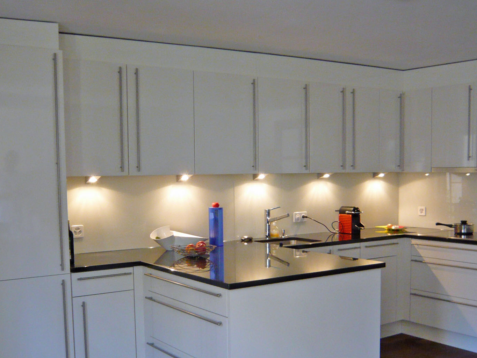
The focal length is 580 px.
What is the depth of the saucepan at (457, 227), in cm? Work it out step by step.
Edge pixels: (435, 224), (473, 224)
Physical span ≈ 32.8 cm
Apparent span = 473 − 435 = 38 px
Distance = focal length × physical span ÷ apparent span = 580 × 32.8 ÷ 38 = 500.6 cm
